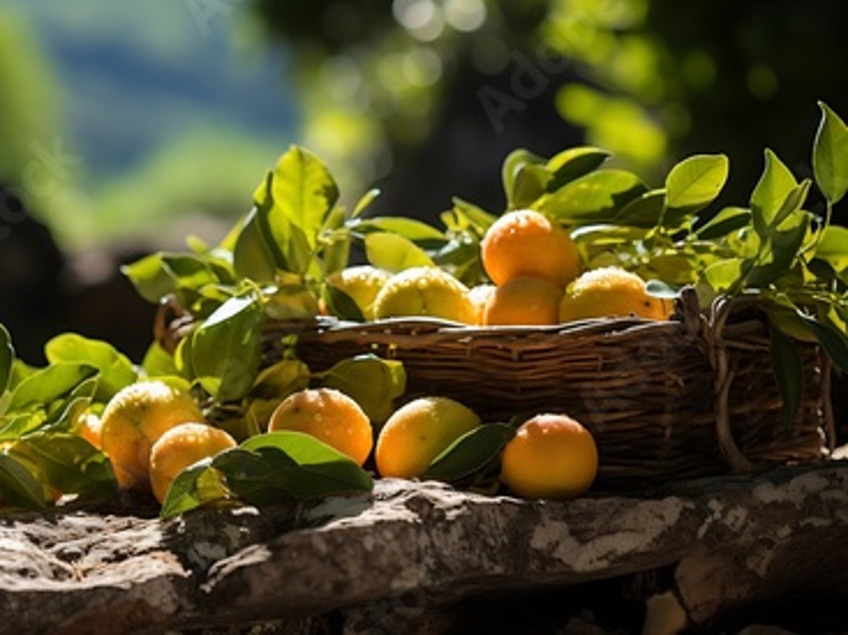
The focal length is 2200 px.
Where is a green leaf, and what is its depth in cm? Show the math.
Location: (294, 469)
Edge pixels: (216, 465), (368, 474)
Apparent size = √((368 - 216)² + (474 - 465)²) = 152 px
Real size ≈ 9.0 cm
Depth = focal length · real size / apparent size = 2200 · 9.0 / 152 = 130.3 cm
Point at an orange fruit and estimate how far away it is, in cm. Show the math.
Location: (419, 435)
Edge pixels: (375, 465), (463, 405)
Apparent size = √((463 - 375)² + (465 - 405)²) = 107 px
Real size ≈ 6.6 cm
Depth = focal length · real size / apparent size = 2200 · 6.6 / 107 = 135.7 cm
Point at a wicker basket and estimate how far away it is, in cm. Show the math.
Location: (611, 382)
Edge pixels: (264, 335), (828, 414)
Apparent size = √((828 - 264)² + (414 - 335)²) = 570 px
Real size ≈ 35.8 cm
Depth = focal length · real size / apparent size = 2200 · 35.8 / 570 = 138.2 cm
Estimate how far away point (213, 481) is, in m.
1.320
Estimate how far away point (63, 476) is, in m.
1.425
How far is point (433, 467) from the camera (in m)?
1.345
